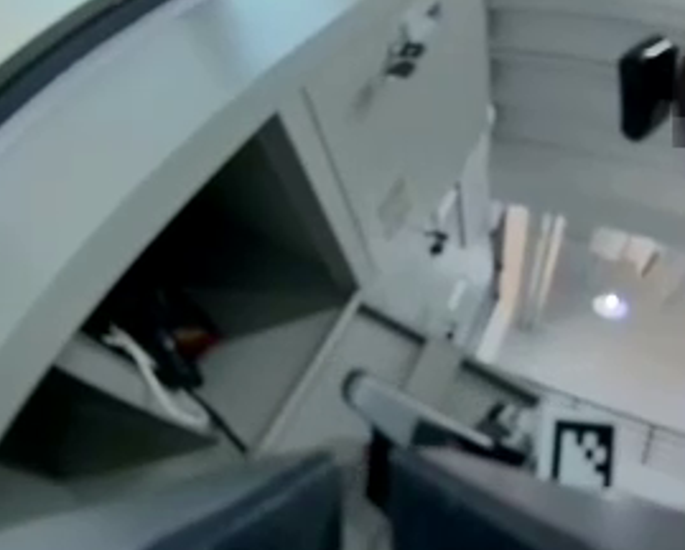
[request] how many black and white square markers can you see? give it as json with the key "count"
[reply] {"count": 1}
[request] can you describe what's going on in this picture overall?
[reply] it's a blurry, tilted view of a room, with a pale piece of furniture that has open compartments on the left. some dark items and a white cable-like thing sit inside, and the gripper's dark jaws poke in at the bottom. off to the right there's a bright area with a shiny spot of light and a black and white square marker.
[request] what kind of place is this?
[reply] it looks like an indoor room with pale furniture that has open shelves.
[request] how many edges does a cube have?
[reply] 12 edges
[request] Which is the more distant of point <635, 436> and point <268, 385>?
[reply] point <635, 436>
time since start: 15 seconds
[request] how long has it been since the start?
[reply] 15 seconds
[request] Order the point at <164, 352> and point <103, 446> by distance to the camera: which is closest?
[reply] the point at <164, 352>
